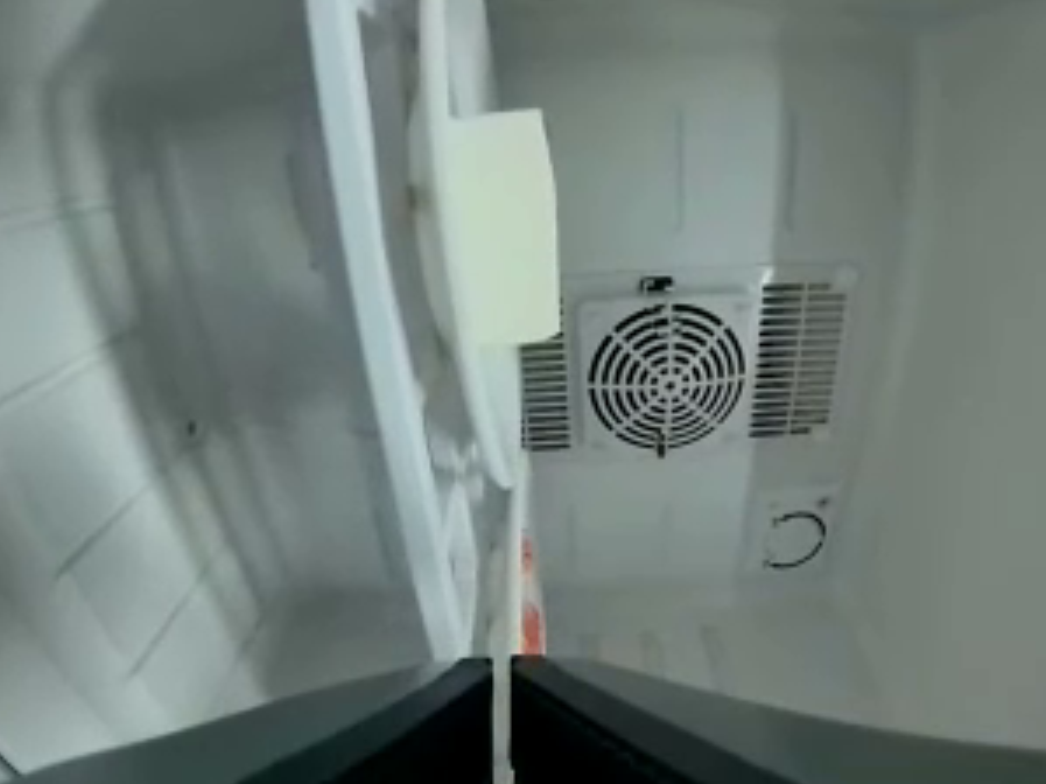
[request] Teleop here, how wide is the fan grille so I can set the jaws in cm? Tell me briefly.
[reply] roughly 8.1 centimeters
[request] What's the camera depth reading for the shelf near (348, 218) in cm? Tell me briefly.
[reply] 8.0 centimeters.
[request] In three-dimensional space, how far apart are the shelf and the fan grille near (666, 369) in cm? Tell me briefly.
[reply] Just about 20.8 centimeters.
